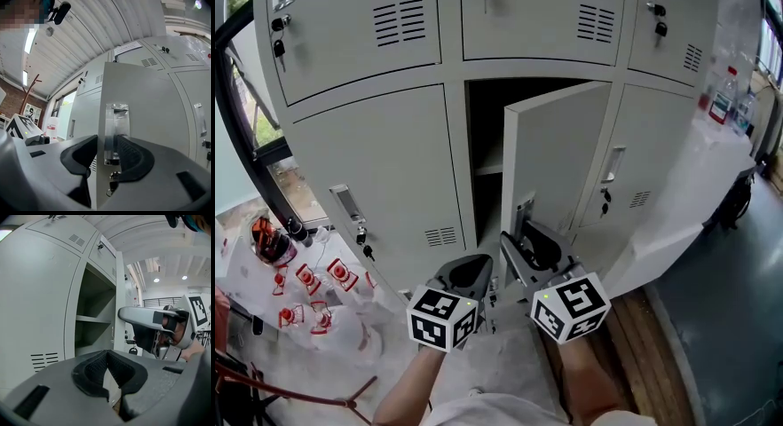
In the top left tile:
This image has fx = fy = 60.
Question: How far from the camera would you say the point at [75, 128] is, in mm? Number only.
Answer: 327

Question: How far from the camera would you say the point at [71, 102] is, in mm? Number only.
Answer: 2116

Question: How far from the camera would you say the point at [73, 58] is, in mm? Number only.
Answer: 1402

